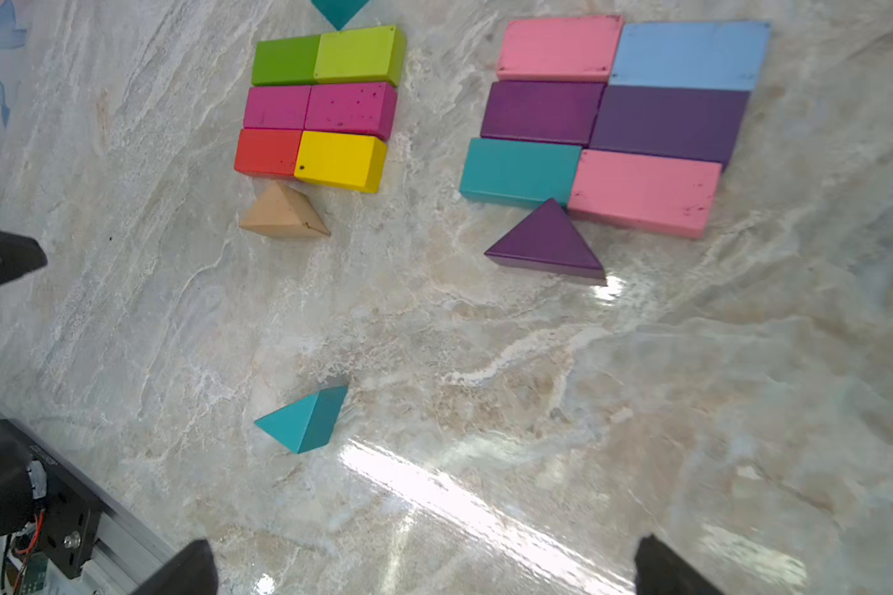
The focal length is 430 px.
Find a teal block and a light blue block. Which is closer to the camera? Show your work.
Teal block: pixel (516, 172), depth ≈ 23.2 cm
Light blue block: pixel (685, 56), depth ≈ 20.2 cm
Compare the depths: 20.2 < 23.2
Closer: light blue block
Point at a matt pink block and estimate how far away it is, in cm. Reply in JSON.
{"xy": [631, 191], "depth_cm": 20.7}
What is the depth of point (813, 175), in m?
0.19
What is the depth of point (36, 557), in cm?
39.5
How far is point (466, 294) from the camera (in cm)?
25.4
